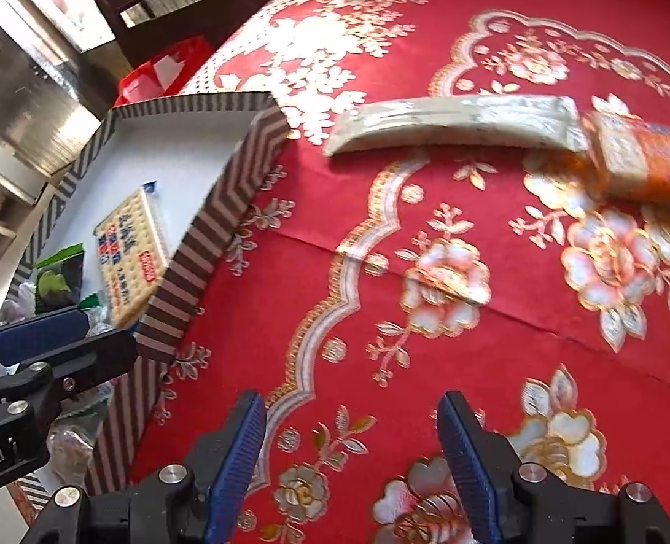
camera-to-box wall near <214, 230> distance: 0.217 m
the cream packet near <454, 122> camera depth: 0.200 m
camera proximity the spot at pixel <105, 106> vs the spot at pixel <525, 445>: the spot at pixel <525, 445>
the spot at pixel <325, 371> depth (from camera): 0.185 m
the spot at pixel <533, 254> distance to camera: 0.176 m
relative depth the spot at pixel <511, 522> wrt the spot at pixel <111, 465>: -0.117 m
